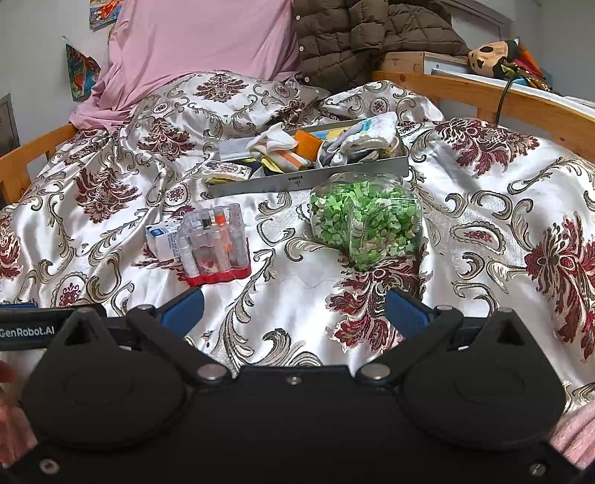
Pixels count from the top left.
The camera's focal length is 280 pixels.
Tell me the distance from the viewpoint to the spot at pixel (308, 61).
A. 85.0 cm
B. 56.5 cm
A.
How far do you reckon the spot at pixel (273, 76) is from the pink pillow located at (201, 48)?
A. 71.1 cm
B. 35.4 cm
B.
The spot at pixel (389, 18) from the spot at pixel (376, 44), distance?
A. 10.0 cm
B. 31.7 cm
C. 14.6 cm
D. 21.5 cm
C.
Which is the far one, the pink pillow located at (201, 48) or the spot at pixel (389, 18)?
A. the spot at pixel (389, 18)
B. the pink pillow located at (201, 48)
B.
